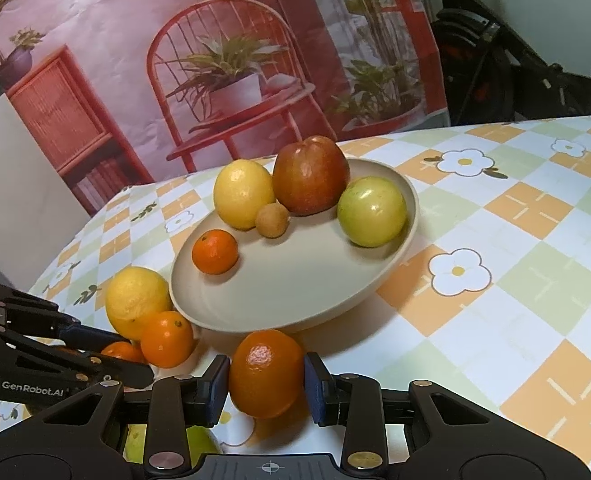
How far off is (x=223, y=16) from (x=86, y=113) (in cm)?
43.1

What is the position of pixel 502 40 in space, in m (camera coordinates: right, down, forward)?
(0.671, -0.662, 0.792)

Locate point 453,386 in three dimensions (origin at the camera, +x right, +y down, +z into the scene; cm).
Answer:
(7.8, 6.7, 13.9)

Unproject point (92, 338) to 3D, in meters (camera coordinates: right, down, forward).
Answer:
(-0.148, 0.069, 0.207)

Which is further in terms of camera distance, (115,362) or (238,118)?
(238,118)

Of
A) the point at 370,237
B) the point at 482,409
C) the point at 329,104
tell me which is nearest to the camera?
the point at 482,409

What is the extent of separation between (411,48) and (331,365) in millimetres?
1121

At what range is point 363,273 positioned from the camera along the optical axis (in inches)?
8.44

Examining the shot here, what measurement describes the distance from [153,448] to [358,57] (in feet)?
3.557

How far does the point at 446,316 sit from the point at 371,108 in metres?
0.979

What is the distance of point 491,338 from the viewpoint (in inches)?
5.87

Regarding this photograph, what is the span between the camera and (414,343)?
0.546 ft

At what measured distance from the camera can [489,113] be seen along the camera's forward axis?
3.376 feet

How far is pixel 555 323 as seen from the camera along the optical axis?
138 mm

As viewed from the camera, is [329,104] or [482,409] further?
[329,104]

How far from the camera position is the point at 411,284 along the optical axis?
199 millimetres

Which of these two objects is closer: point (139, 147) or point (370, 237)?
point (370, 237)

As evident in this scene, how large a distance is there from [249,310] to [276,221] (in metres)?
0.077

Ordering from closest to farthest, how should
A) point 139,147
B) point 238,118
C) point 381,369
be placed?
point 381,369 → point 139,147 → point 238,118

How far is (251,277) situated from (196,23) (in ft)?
2.572

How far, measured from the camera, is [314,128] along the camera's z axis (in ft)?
3.221

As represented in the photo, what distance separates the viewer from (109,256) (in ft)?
1.340

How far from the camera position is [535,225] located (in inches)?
7.68
